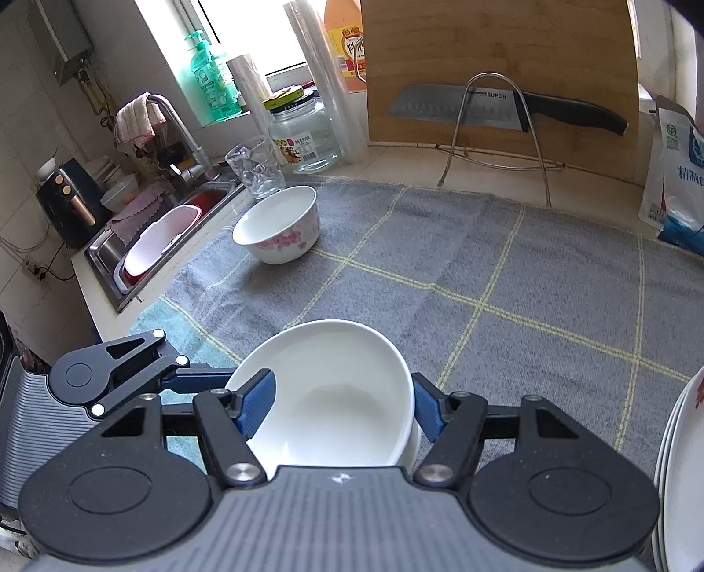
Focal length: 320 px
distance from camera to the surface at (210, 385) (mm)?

~182 mm.

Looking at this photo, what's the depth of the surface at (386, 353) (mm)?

~147 mm.

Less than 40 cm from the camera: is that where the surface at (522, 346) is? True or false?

True.

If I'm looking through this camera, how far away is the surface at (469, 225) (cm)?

~32.8 cm.

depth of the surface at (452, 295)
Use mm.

~282 mm.

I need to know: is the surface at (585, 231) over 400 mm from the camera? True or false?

False.

